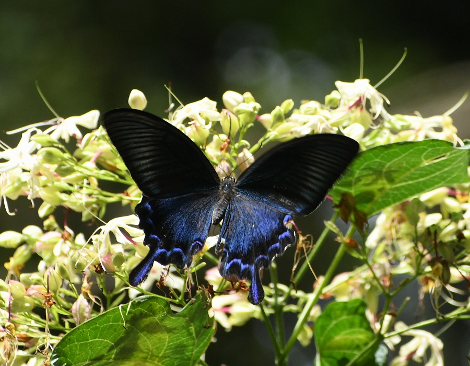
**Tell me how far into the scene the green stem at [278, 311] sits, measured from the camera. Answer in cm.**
About 34.2 centimetres

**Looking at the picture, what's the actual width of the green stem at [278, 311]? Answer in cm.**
About 0.3 centimetres

